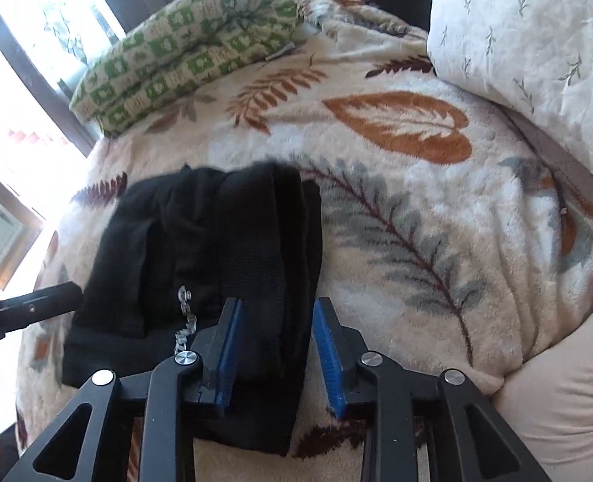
* **less depth (the surface at 113,166 vs the surface at 278,197):** The surface at 278,197
* **the surface at 238,21 distance to camera:** 390 mm
* **spatial distance the surface at 232,189 to the surface at 113,166:** 344 mm
* **the surface at 232,189 z distance from camera:** 165 mm
* **3D distance between the surface at 278,197 and the surface at 464,220:** 131 mm
